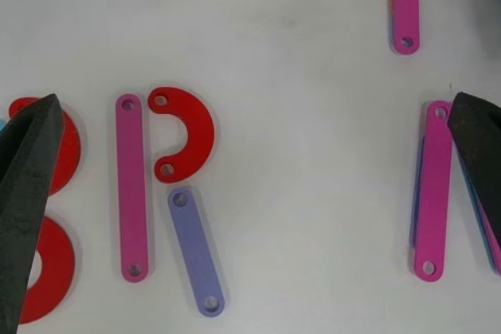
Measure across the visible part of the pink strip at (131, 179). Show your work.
Real size ≈ 13.0 cm
Opposite edges: (128, 94), (135, 281)
Size in the image = √((135 − 128)² + (281 − 94)²) = 187 px
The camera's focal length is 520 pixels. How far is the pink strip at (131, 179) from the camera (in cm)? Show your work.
Depth = focal length × real size ÷ size in the image = 520 × 13.0 ÷ 187 = 36.1 cm
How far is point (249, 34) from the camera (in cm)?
39.5
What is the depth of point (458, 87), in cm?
39.6
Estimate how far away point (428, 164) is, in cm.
36.8
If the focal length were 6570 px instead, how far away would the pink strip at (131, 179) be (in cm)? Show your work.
Depth = focal length × real size ÷ size in the image = 6570 × 13.0 ÷ 187 = 456.7 cm
